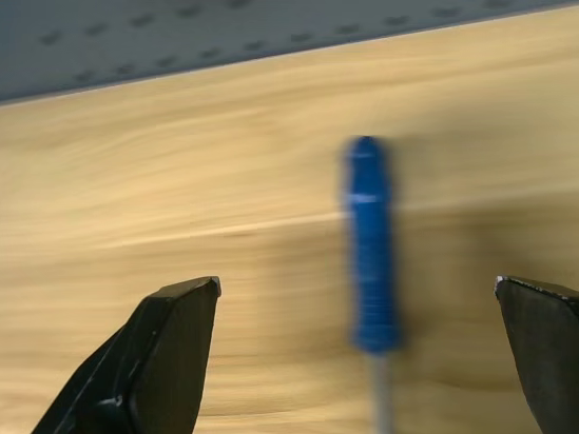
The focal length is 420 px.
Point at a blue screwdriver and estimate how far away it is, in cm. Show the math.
Position in the image: (368, 192)
Edge pixels: (358, 306), (395, 304)
Size in pixels = √((395 − 358)² + (306 − 304)²) = 37 px
True size ≈ 1.3 cm
Depth = focal length × true size / size in pixels = 420 × 1.3 / 37 = 14.8 cm
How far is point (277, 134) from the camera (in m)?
0.201
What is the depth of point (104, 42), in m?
0.217
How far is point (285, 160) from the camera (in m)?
0.193
